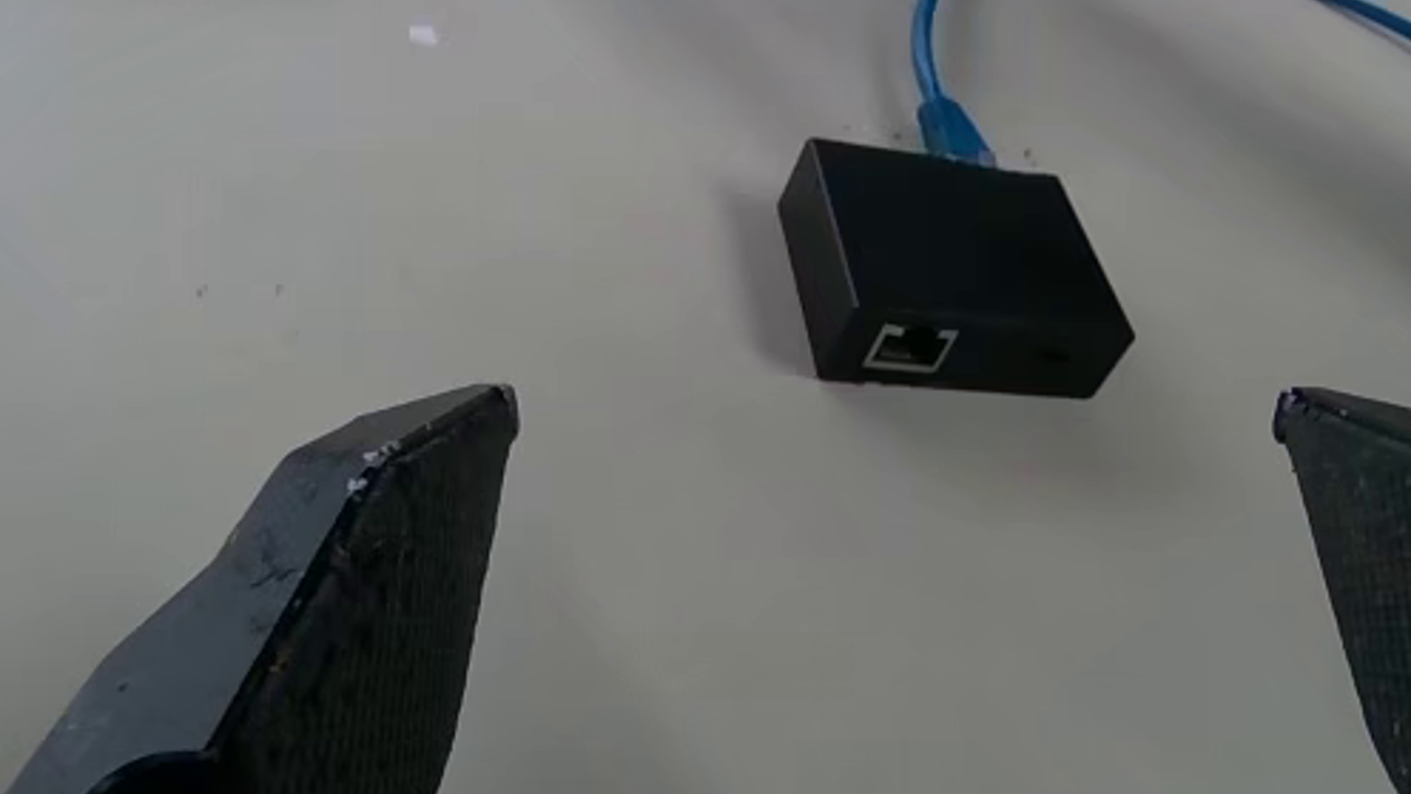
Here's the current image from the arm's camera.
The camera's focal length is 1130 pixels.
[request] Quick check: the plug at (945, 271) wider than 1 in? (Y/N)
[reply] Y
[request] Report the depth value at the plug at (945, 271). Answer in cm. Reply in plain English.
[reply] From the viewpoint of this photo, the plug at (945, 271) is 19.8 cm away.
